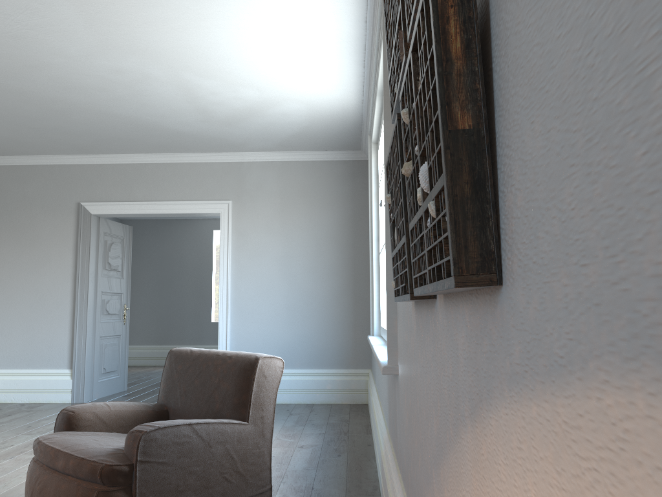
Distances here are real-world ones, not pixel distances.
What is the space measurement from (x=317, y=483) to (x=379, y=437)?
440mm

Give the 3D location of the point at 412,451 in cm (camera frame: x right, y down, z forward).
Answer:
(25, 64, 177)

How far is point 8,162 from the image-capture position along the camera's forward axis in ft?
21.4

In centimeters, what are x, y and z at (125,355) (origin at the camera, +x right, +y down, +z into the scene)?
(-256, 138, 716)

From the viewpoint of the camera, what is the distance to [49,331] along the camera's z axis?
6337 millimetres

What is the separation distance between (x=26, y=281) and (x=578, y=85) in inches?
275

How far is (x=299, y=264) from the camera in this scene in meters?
6.30

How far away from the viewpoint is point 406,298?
50.9 inches

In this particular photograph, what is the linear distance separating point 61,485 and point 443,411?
5.83ft

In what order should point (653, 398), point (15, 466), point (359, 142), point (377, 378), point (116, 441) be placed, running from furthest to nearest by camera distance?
point (359, 142) > point (377, 378) > point (15, 466) > point (116, 441) > point (653, 398)

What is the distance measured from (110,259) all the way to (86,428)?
444 centimetres

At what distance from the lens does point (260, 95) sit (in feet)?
15.4

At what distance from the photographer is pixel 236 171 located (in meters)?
6.45

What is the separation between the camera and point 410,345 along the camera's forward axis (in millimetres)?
1805

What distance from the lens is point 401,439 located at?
222 centimetres

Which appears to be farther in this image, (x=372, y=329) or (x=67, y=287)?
(x=67, y=287)

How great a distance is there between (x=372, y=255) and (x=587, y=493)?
4.52m

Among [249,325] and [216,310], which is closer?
[249,325]

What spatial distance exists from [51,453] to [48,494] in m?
0.16

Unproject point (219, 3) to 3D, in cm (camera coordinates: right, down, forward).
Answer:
(-64, -137, 327)

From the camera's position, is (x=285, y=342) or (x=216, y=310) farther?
(x=216, y=310)

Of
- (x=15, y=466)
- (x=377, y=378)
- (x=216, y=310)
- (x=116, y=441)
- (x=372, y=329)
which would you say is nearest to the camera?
(x=116, y=441)

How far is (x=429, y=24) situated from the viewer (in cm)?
77
